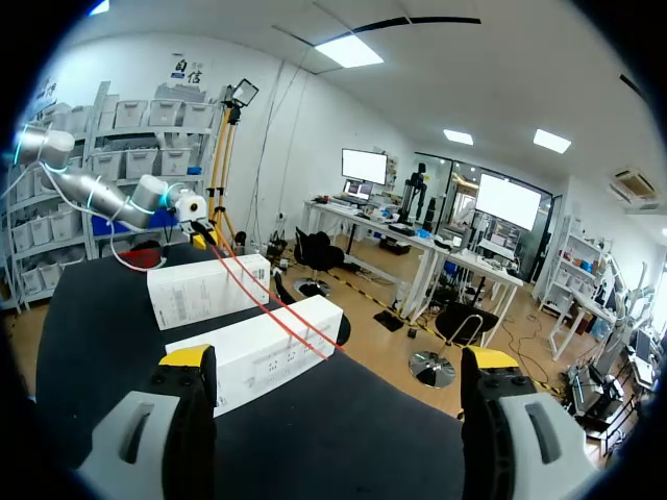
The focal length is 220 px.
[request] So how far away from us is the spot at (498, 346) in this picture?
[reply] 1.63 meters
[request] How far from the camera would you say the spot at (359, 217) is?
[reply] 2.10 meters
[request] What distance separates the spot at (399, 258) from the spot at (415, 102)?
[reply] 2.64 meters
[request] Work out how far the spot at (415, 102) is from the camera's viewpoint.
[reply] 2.74 meters
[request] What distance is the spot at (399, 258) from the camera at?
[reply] 3.56 meters
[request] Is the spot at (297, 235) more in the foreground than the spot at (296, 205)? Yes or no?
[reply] Yes
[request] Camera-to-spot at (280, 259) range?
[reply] 2.51 meters
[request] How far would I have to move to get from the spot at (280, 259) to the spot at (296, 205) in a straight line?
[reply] 1.06 meters
